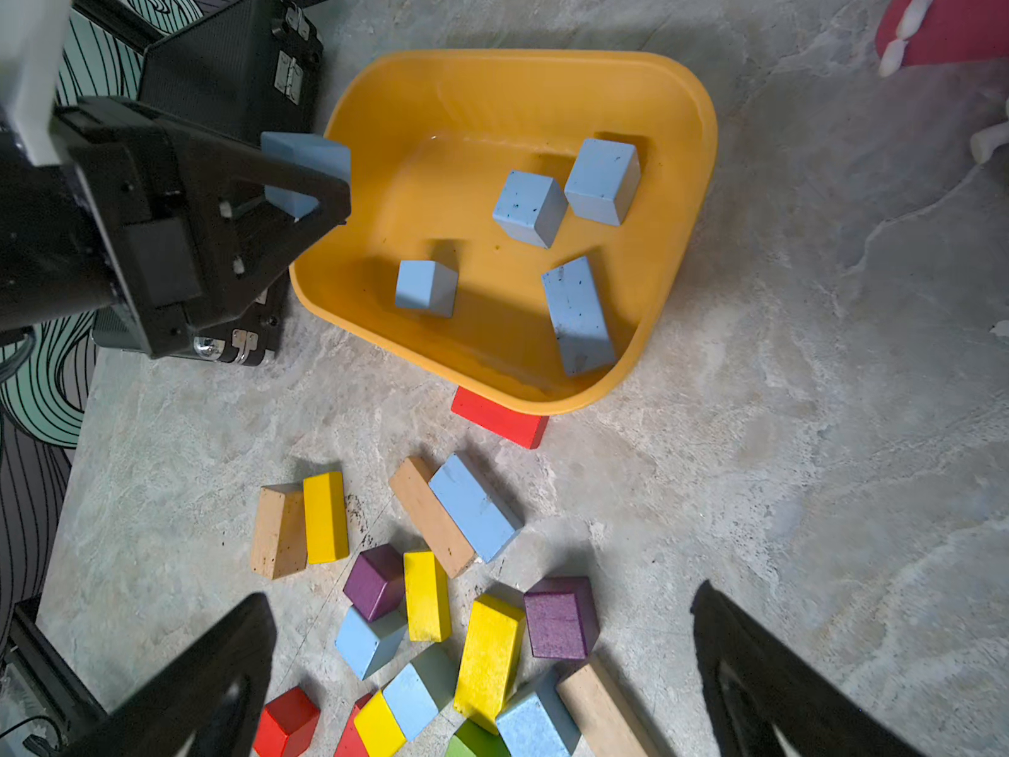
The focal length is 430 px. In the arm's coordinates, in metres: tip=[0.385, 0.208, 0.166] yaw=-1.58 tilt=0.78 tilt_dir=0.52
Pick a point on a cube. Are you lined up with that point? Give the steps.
Cube: pixel (531, 206)
Spot straight below the gripper: (606, 526)
Offset right in the picture ≈ -0.027 m
Offset up in the picture ≈ 0.168 m
Picture right, in the arm's axes = (cos(yaw), sin(yaw)) = (cos(-1.58), sin(-1.58)) = (-0.009, -1.000)
Picture up, in the arm's axes = (-sin(yaw), cos(yaw)) = (1.000, -0.009)
Move = offset right * picture right + offset up * picture up = -0.027 * (-0.009, -1.000) + 0.168 * (1.000, -0.009) = (0.168, 0.025) m
Goal = tip + move = (0.385, 0.208) + (0.168, 0.025) = (0.553, 0.233) m
Distance to move = sqrt(0.168^2 + 0.025^2) = 0.170 m
Lined up (within 0.02 m)? 0.170 >= 0.02, so no
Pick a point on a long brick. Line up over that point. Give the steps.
Long brick: pixel (579, 315)
Spot straight below the gripper: (606, 526)
Offset right in the picture ≈ -0.006 m
Offset up in the picture ≈ 0.108 m
Picture right, in the arm's axes = (cos(yaw), sin(yaw)) = (cos(-1.58), sin(-1.58)) = (-0.009, -1.000)
Picture up, in the arm's axes = (-sin(yaw), cos(yaw)) = (1.000, -0.009)
Move = offset right * picture right + offset up * picture up = -0.006 * (-0.009, -1.000) + 0.108 * (1.000, -0.009) = (0.108, 0.005) m
Goal = tip + move = (0.385, 0.208) + (0.108, 0.005) = (0.493, 0.213) m
Distance to move = sqrt(0.108^2 + 0.005^2) = 0.108 m
Lined up before the move (within 0.02 m)? 0.108 >= 0.02, so no
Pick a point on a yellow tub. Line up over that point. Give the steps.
Yellow tub: pixel (701, 129)
Spot straight below the gripper: (606, 526)
Offset right in the picture ≈ 0.059 m
Offset up in the picture ≈ 0.166 m
Picture right, in the arm's axes = (cos(yaw), sin(yaw)) = (cos(-1.58), sin(-1.58)) = (-0.009, -1.000)
Picture up, in the arm's axes = (-sin(yaw), cos(yaw)) = (1.000, -0.009)
Move = offset right * picture right + offset up * picture up = 0.059 * (-0.009, -1.000) + 0.166 * (1.000, -0.009) = (0.165, -0.060) m
Goal = tip + move = (0.385, 0.208) + (0.165, -0.060) = (0.550, 0.148) m
Distance to move = sqrt(0.165^2 + (-0.060)^2) = 0.176 m
Lined up before the move (within 0.02 m)? 0.176 >= 0.02, so no
